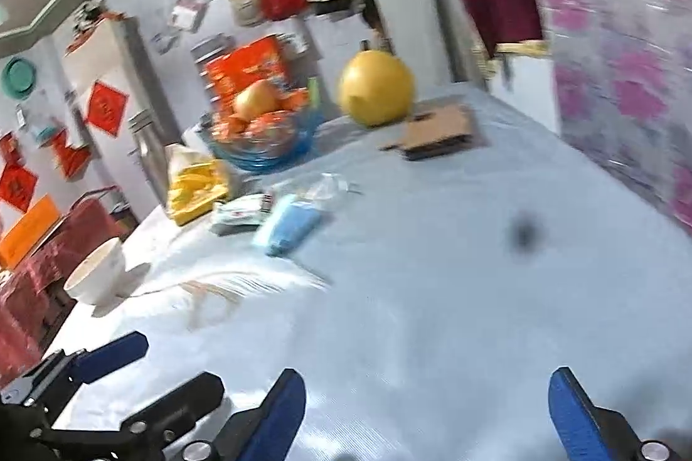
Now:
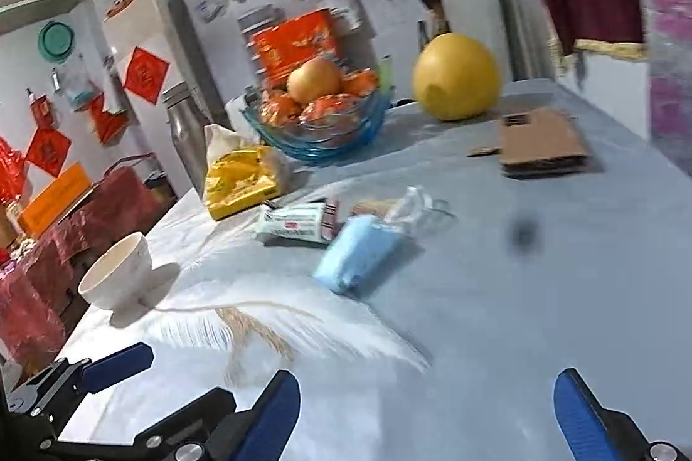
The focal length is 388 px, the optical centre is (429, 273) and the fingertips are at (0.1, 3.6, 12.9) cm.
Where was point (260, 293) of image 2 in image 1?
[214, 267]
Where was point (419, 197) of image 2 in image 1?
[333, 181]
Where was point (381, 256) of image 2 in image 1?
[304, 225]
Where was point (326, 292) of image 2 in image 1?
[262, 256]
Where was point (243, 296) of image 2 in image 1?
[201, 272]
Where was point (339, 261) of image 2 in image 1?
[270, 230]
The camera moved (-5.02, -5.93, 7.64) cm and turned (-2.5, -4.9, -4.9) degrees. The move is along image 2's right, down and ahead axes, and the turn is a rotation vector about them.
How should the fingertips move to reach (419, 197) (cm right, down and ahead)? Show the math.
Same point in image 1: (333, 181)
Lens distortion: small
Without the rotation = (333, 181) rotated by (2.5, 4.9, 4.9) degrees = (375, 158)
Parallax in x = 375 - 419 = -44 px
Pixels from centre = 375 - 429 = -54 px
Depth = (focal length * move right - pixels from centre * move ahead) / parallax = (388 * (-5.02) - (-54) * 7.64) / (-44) = (-1947.76 - (-412.56)) / (-44) = -1535.2 / (-44) = 34.9 cm
Right of the camera = (x - centre x) * depth / focal length = (419 - 429) * 34.9 / 388 = -0.9 cm
Down from the camera = (y - centre y) * depth / focal length = (197 - 273) * 34.9 / 388 = -6.8 cm
From the fingertips = (right, down, depth) - fingertips = (-0.9, -6.8, 34.9) - (0.1, 3.6, 12.9) = (-1.0, -10.4, 22.0) cm
Would closing now pinch that exact spot? no
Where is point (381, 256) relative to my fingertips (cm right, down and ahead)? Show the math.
Same point in image 1: (304, 225)
Lens distortion: small
Without the rotation = (304, 225) rotated by (2.5, 4.9, 4.9) degrees = (344, 200)
Parallax in y = 200 - 256 = -56 px
Pixels from centre = 200 - 273 = -73 px
Depth = (focal length * move down - pixels from centre * move ahead) / parallax = (388 * (-5.93) - (-73) * 7.64) / (-56) = (-2300.84 - (-557.72)) / (-56) = -1743.12 / (-56) = 31.1 cm
Right of the camera = (x - centre x) * depth / focal length = (381 - 429) * 31.1 / 388 = -3.8 cm
Down from the camera = (y - centre y) * depth / focal length = (256 - 273) * 31.1 / 388 = -1.4 cm
From the fingertips = (right, down, depth) - fingertips = (-3.8, -1.4, 31.1) - (0.1, 3.6, 12.9) = (-3.9, -5.0, 18.2) cm
Would closing now pinch that exact spot? no
